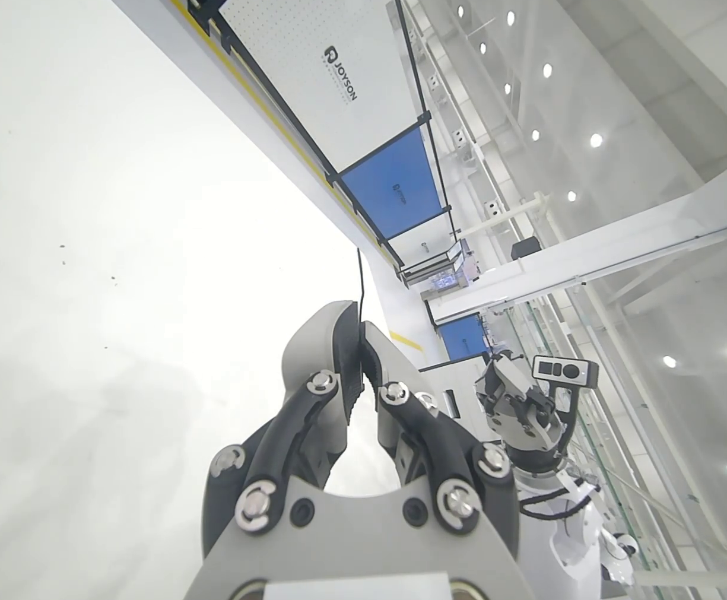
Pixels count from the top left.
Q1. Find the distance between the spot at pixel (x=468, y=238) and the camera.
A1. Looks like 518.1 centimetres.

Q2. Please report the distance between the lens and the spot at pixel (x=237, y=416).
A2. Depth: 22.8 centimetres.

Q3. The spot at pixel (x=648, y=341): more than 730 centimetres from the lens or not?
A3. No

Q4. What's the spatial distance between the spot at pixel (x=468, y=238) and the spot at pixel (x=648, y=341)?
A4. roughly 301.6 centimetres

